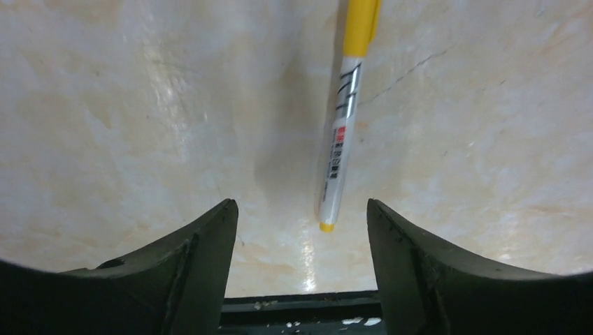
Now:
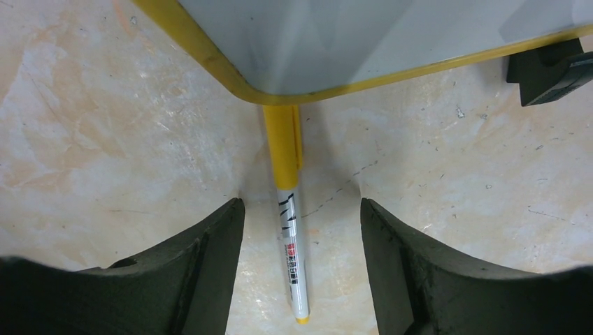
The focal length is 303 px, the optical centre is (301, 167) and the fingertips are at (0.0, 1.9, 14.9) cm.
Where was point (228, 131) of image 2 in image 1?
out of view
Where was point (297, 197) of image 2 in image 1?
[361, 73]
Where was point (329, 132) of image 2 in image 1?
[407, 6]
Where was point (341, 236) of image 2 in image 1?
[388, 136]
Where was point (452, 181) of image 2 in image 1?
[510, 90]
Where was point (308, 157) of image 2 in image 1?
[380, 31]
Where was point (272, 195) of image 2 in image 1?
[333, 70]
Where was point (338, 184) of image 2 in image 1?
[400, 72]
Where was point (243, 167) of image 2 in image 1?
[309, 32]
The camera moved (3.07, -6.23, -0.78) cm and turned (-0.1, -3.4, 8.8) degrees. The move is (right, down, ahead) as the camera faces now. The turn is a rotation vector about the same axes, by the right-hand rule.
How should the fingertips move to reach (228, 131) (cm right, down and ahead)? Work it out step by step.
Match in image 1: out of view, so can't triangulate
Depth by eye: about 13.6 cm
Right of the camera = (x - centre x) * depth / focal length = (228 - 301) * 13.6 / 303 = -3.3 cm
Down from the camera = (y - centre y) * depth / focal length = (131 - 167) * 13.6 / 303 = -1.6 cm
From the fingertips = (right, down, depth) - fingertips = (-3.3, -1.6, 13.6) - (0.0, 1.9, 14.9) = (-3.3, -3.5, -1.3) cm
Is that point where the fingertips would close? no
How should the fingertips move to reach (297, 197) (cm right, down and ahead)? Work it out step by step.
Match in image 1: (361, 73)
Lens distortion: small
Without the rotation = (361, 73) rotated by (0.1, 3.4, -8.8) degrees = (364, 62)
Disparity in y = 62 - 197 = -135 px
Pixels from centre = 62 - 167 = -105 px
Depth = (focal length * move down - pixels from centre * move ahead) / disparity = (303 * (-6.23) - (-105) * (-0.78)) / (-135) = (-1887.69 - 81.9) / (-135) = -1969.59 / (-135) = 14.6 cm
Right of the camera = (x - centre x) * depth / focal length = (297 - 301) * 14.6 / 303 = -0.2 cm
Down from the camera = (y - centre y) * depth / focal length = (197 - 167) * 14.6 / 303 = 1.4 cm
From the fingertips = (right, down, depth) - fingertips = (-0.2, 1.4, 14.6) - (0.0, 1.9, 14.9) = (-0.2, -0.5, -0.3) cm
Is that point where the fingertips would close? yes
